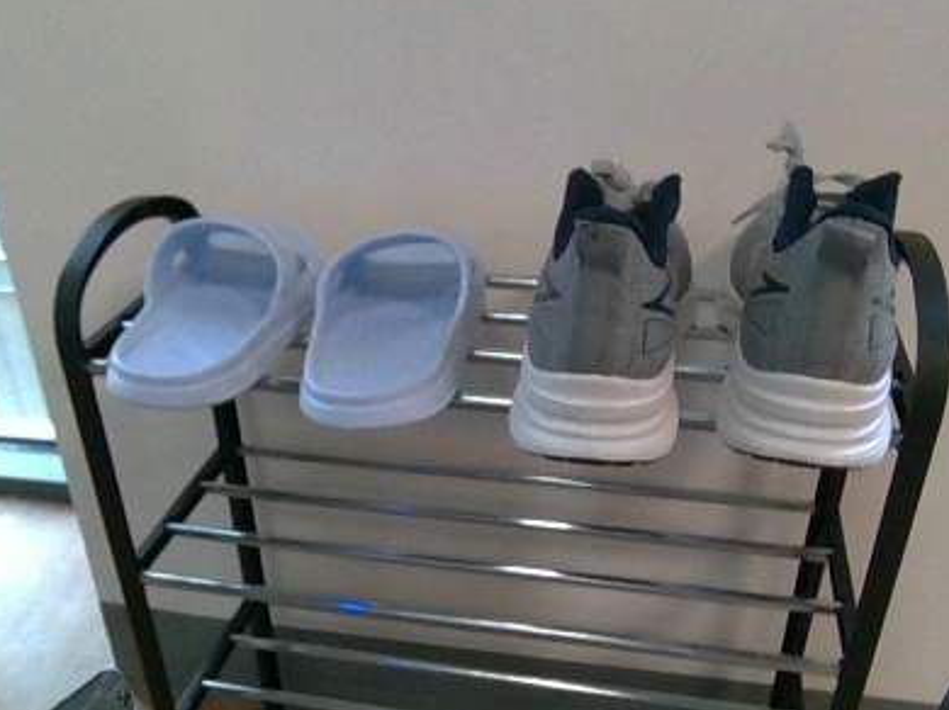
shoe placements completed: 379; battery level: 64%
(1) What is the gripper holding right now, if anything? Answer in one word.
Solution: Nothing
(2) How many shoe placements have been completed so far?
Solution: So far, 379 shoe placements have been completed.
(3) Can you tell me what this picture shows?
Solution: A pair of light blue slippers and a pair of grey sneakers with white soles sit on the top shelf of a black and silver metal rack against a pale wall.
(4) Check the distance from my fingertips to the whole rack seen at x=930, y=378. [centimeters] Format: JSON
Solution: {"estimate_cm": 39.2}
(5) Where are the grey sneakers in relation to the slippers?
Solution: The grey sneakers are to the right of the slippers, on the top shelf of the rack.
